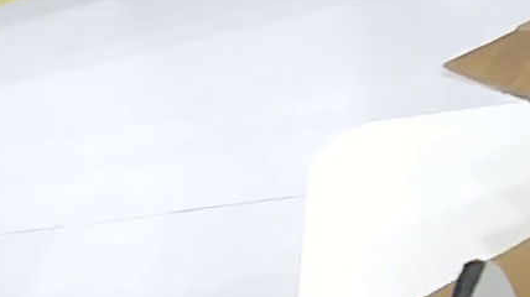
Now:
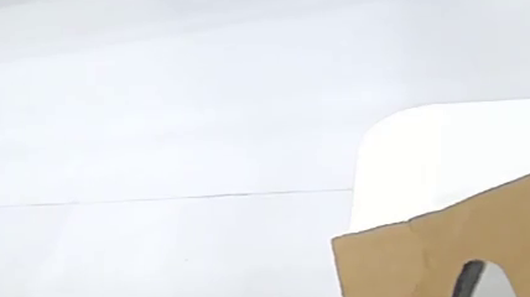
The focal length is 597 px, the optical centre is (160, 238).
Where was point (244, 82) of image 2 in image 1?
[212, 94]
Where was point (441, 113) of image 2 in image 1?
[384, 128]
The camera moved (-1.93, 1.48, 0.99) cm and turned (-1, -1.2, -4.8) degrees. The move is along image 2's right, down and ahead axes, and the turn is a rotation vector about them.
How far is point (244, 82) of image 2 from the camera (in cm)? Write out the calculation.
Same point in image 1: (212, 94)
Lens distortion: small
Without the rotation = (212, 94) rotated by (1, 1.2, 4.8) degrees = (237, 88)
Parallax in x = 237 - 244 = -7 px, too small to triangulate
Depth ≈ 172.7 cm
